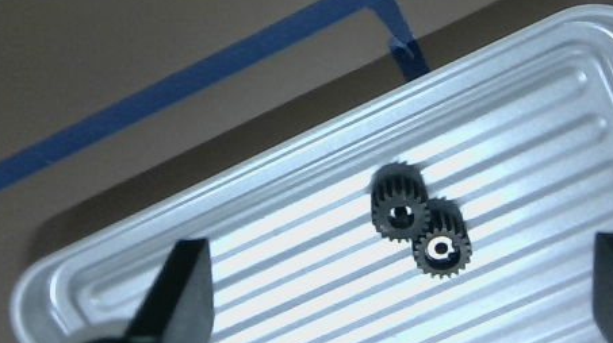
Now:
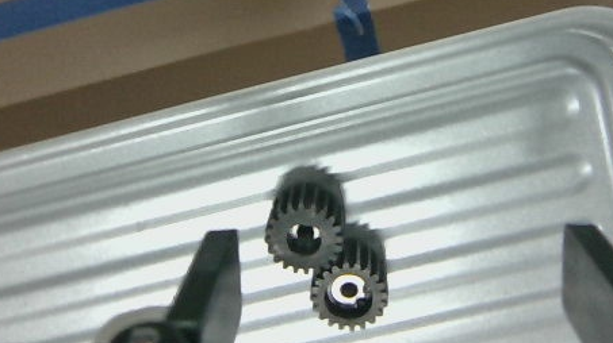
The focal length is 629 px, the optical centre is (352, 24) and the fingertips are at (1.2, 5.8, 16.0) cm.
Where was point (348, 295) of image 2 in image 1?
[441, 252]
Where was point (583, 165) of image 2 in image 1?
[599, 120]
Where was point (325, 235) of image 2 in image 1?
[416, 211]
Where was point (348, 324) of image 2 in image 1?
[446, 274]
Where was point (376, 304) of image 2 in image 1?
[464, 254]
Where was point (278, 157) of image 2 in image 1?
[368, 160]
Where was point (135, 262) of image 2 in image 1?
[277, 259]
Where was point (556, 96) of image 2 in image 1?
[568, 73]
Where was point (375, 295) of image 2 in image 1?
[462, 248]
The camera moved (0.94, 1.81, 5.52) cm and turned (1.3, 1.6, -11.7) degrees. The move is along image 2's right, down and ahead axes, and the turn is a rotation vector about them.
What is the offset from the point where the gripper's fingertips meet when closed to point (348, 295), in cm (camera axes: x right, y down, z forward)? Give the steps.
In image 1: (441, 252)
Lens distortion: small
Corrected for the turn = (441, 252) rotated by (-1.3, -1.6, 11.7) degrees = (374, 279)
Parallax in x = 374 - 348 = 26 px
Pixels from centre = 374 - 352 = 22 px
Depth = (focal length * move right - pixels from centre * move ahead) / parallax = (629 * 0.94 - 22 * 5.52) / 26 = (591.26 - 121.44) / 26 = 469.82 / 26 = 18.1 cm
Right of the camera = (x - centre x) * depth / focal length = (348 - 352) * 18.1 / 629 = -0.1 cm
Down from the camera = (y - centre y) * depth / focal length = (295 - 24) * 18.1 / 629 = 7.8 cm
Offset = (right, down, depth) - fingertips = (-0.1, 7.8, 18.1) - (1.2, 5.8, 16.0) = (-1.3, 2.0, 2.1) cm
Would the fingertips close on that exact spot? no
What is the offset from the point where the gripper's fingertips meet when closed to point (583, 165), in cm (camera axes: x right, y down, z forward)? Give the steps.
In image 1: (599, 120)
Lens distortion: small
Corrected for the turn = (599, 120) rotated by (-1.3, -1.6, 11.7) degrees = (554, 180)
Parallax in x = 554 - 583 = -29 px
Pixels from centre = 554 - 352 = 202 px
Depth = (focal length * move right - pixels from centre * move ahead) / parallax = (629 * 0.94 - 202 * 5.52) / (-29) = (591.26 - 1115.04) / (-29) = -523.78 / (-29) = 18.1 cm
Right of the camera = (x - centre x) * depth / focal length = (583 - 352) * 18.1 / 629 = 6.6 cm
Down from the camera = (y - centre y) * depth / focal length = (165 - 24) * 18.1 / 629 = 4.1 cm
Offset = (right, down, depth) - fingertips = (6.6, 4.1, 18.1) - (1.2, 5.8, 16.0) = (5.4, -1.7, 2.1) cm
Would the fingertips close on that exact spot? no
